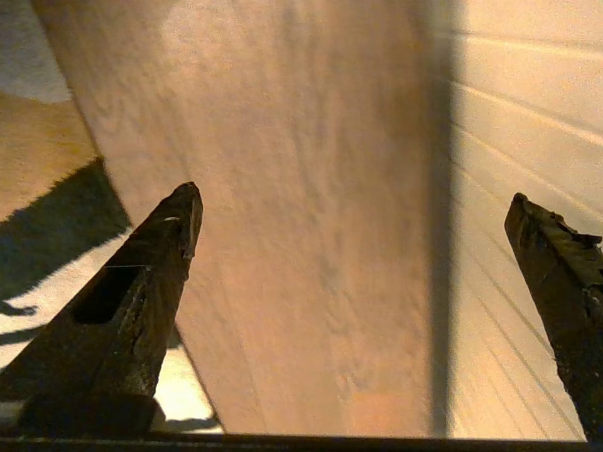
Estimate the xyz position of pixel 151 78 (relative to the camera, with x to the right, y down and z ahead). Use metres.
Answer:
(-0.155, -0.152, 0.425)

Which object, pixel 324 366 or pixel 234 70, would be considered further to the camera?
pixel 324 366

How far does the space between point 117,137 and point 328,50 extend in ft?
0.803

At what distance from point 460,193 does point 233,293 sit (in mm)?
323

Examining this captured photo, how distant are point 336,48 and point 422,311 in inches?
14.94

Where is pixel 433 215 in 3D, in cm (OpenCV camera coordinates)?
(17.0, -1.4, 51.2)

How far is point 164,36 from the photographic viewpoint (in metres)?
0.407

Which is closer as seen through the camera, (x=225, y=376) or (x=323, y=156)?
(x=323, y=156)

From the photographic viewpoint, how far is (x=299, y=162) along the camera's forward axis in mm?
474

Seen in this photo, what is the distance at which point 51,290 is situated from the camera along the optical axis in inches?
19.55

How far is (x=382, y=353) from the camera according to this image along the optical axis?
62.4 cm

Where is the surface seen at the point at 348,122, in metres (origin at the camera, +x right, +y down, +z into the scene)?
(0.053, -0.116, 0.453)

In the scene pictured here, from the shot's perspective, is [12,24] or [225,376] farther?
[225,376]

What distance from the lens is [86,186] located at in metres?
0.463

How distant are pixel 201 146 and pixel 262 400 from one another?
42.4cm

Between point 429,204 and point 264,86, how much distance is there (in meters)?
0.245

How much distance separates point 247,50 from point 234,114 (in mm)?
67

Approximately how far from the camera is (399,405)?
69.0cm

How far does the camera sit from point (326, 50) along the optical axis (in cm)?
41.8

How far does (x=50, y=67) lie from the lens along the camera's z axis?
41.0 cm

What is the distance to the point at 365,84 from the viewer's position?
17.11 inches
